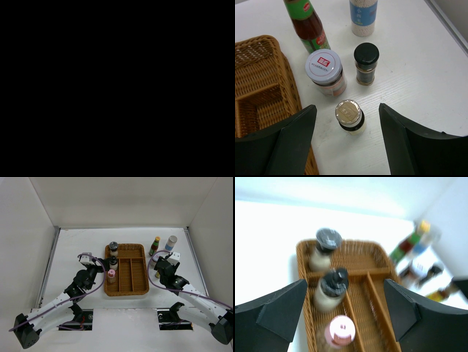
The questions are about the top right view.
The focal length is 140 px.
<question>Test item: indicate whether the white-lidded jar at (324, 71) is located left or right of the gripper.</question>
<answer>Left</answer>
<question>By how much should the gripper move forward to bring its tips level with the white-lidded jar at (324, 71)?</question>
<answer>9.2 centimetres</answer>
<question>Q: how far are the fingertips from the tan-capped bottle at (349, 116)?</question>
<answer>1.9 centimetres</answer>
